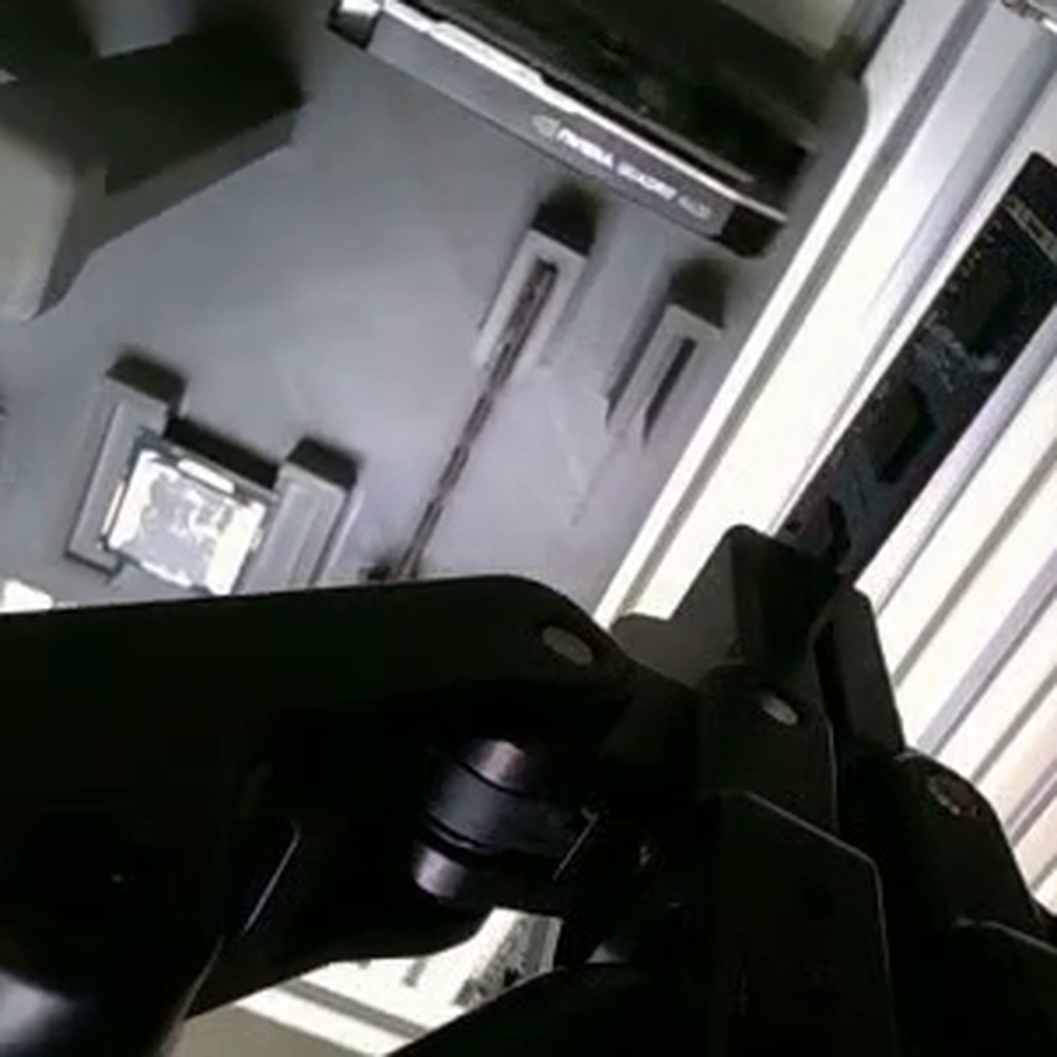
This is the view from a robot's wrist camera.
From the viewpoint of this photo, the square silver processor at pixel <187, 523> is 13.8 inches away.
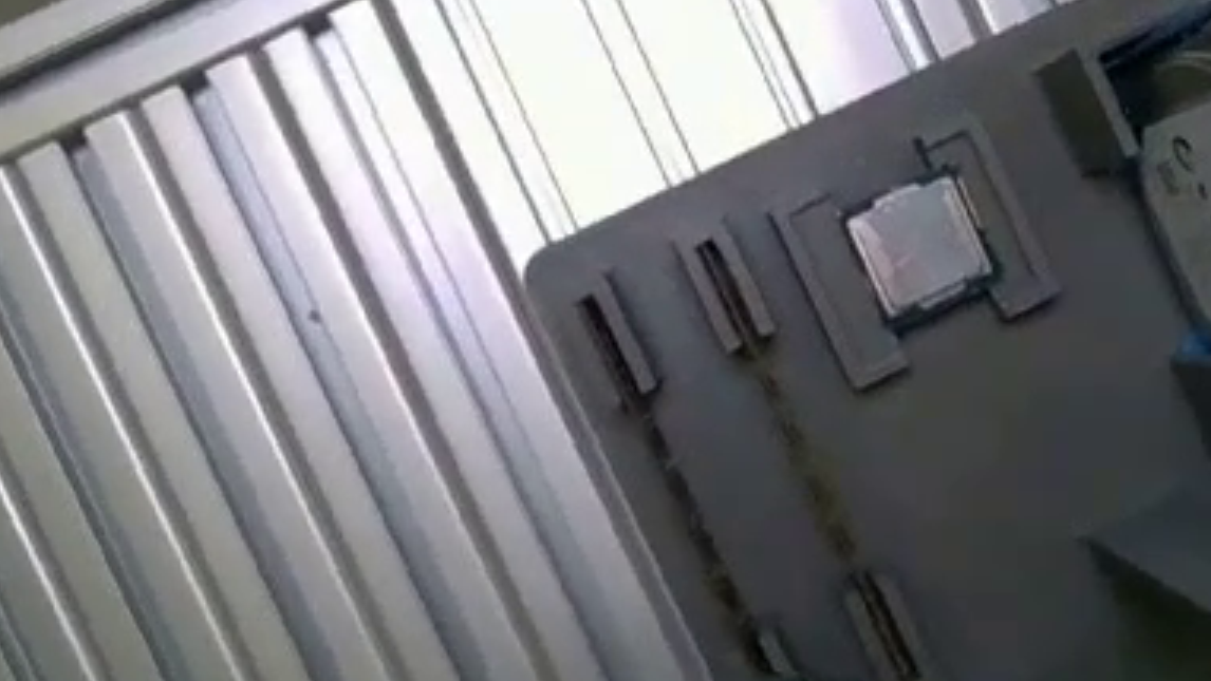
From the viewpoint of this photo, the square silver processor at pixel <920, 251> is 13.8 inches away.
